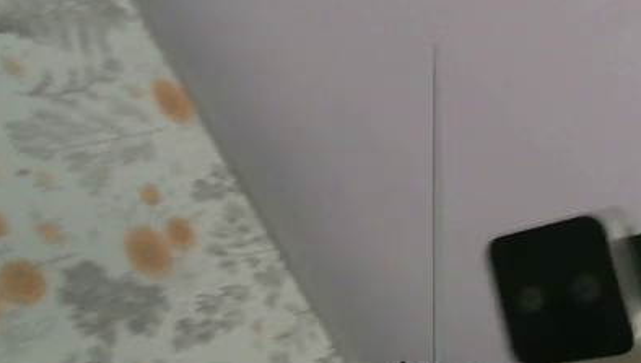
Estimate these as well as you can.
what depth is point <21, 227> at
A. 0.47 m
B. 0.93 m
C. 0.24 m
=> A.
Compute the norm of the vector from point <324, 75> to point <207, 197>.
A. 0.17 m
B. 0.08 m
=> A.
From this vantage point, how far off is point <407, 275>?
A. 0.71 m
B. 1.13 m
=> A.
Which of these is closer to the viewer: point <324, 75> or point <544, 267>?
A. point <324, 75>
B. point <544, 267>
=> B.
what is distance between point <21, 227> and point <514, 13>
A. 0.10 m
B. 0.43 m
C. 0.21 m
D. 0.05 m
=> B.
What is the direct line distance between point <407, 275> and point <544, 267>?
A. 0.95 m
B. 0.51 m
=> B.
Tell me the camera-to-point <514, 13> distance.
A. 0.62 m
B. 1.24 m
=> A.
